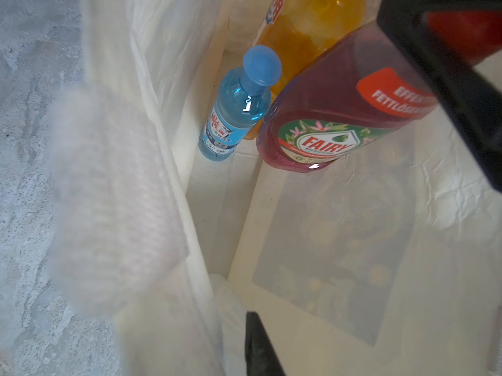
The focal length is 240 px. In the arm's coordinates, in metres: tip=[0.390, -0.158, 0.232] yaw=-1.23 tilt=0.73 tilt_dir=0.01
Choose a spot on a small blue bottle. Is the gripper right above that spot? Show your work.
Small blue bottle: at (243, 97)
Going straight down, the gripper lands at: (184, 268)
Offset right in the picture ≈ 0.031 m
Offset up in the picture ≈ 0.139 m
Picture right, in the arm's axes = (cos(yaw), sin(yaw)) = (cos(-1.23), sin(-1.23)) = (0.334, -0.942)
Picture up, in the arm's axes = (-sin(yaw), cos(yaw)) = (0.942, 0.334)
Move = offset right · picture right + offset up · picture up = 0.031 · (0.334, -0.942) + 0.139 · (0.942, 0.334) = (0.141, 0.017) m
New position = tip + move = (0.390, -0.158) + (0.141, 0.017) = (0.531, -0.141) m
Length of the move = √(0.141² + 0.017²) = 0.142 m
Lined up (within 0.02 m)? 0.142 ≥ 0.02, so no
